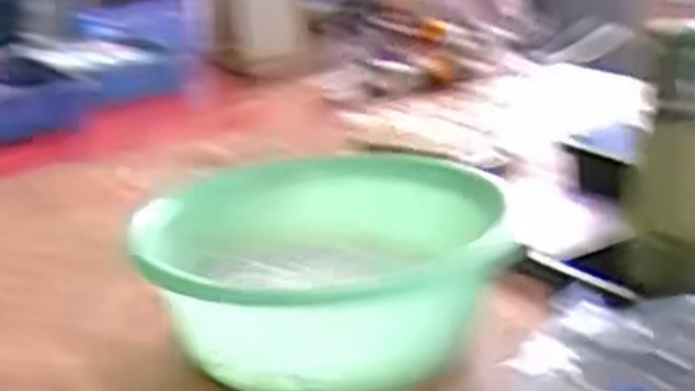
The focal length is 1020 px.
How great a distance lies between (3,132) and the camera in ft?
5.842

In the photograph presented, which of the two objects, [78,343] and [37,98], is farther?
[37,98]

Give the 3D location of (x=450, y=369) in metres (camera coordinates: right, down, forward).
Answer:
(0.080, 0.134, 0.787)

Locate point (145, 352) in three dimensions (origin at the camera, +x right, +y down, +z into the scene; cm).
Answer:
(-17.3, 13.4, 86.4)

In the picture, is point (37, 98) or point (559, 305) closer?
point (559, 305)

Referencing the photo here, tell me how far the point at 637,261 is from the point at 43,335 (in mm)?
525

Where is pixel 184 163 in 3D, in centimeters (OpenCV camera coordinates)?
(-22.0, -4.2, 138.9)

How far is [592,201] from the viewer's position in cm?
115.9

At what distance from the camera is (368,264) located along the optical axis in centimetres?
91.8

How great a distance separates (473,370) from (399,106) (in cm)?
89.5

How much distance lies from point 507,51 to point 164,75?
60.2cm

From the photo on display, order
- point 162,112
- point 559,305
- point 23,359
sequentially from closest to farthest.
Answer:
point 559,305 → point 23,359 → point 162,112

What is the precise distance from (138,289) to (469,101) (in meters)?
0.948

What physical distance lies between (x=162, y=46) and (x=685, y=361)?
1.484 metres

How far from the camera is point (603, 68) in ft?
5.743

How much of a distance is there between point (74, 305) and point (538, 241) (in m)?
0.531

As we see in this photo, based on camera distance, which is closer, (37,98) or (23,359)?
(23,359)

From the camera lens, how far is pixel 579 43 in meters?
1.962

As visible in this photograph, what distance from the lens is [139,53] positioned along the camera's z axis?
6.854ft

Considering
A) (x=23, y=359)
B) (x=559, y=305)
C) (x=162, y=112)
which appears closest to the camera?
(x=559, y=305)

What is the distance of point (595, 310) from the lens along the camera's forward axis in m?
0.754

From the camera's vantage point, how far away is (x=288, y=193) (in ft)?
3.336

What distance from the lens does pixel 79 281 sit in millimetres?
1020
